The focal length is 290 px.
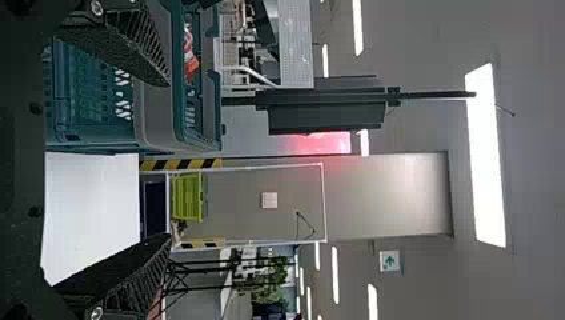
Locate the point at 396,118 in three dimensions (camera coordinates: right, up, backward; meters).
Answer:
(1.285, 0.478, -3.387)

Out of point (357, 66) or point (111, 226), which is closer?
point (111, 226)

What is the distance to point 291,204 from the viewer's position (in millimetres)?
2363

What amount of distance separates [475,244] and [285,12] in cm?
213.3

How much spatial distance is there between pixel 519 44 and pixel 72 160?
2.329 m

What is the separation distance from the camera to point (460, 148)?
91.50 inches

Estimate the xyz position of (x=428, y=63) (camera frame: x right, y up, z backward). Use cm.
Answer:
(135.3, 91.2, -274.9)

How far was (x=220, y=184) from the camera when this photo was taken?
7.687 ft

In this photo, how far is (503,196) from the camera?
185.1 cm

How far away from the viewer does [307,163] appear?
2.417m

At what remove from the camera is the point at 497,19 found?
194.1 cm

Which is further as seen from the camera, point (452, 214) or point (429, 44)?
point (429, 44)

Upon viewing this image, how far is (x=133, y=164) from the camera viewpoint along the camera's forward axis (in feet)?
2.501

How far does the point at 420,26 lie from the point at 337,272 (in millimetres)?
4452

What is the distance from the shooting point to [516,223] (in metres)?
1.801

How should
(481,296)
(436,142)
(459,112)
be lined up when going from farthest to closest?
(436,142) > (459,112) > (481,296)

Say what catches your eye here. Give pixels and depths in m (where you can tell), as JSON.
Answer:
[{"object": "bottle", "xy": [192, 63]}, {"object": "basket", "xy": [143, 126], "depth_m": 0.344}]

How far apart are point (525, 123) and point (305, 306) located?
6095 mm
